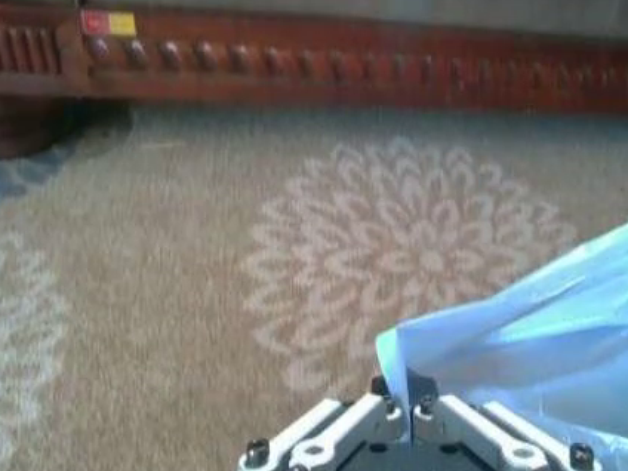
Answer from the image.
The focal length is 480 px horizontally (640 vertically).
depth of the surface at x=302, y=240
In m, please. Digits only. 0.594
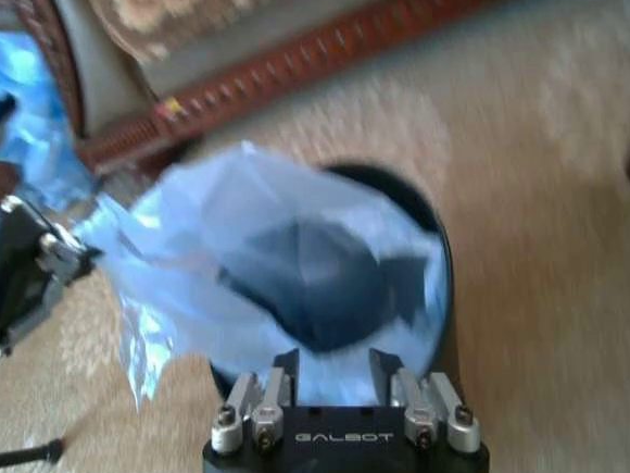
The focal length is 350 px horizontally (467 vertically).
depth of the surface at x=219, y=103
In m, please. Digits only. 0.842
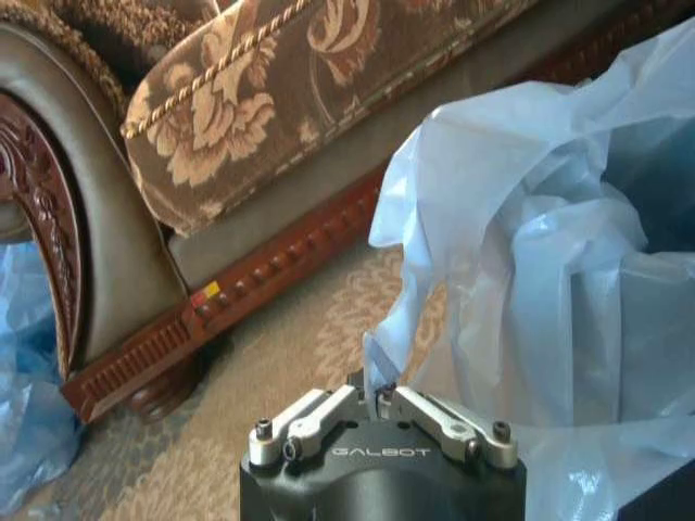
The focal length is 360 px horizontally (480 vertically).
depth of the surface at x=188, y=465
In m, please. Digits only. 0.622
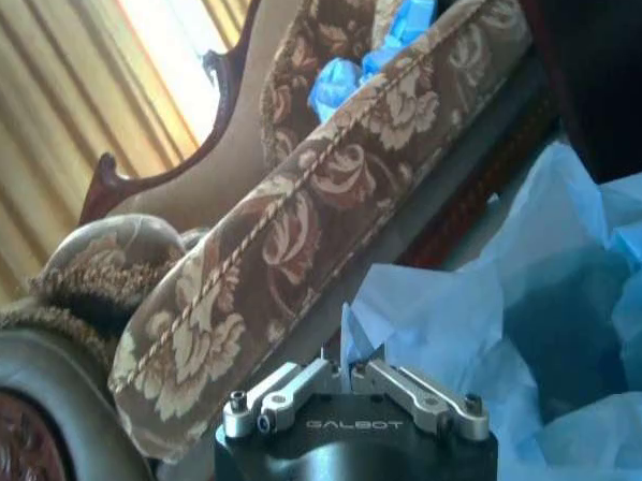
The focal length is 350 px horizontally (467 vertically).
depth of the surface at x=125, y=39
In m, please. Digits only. 1.983
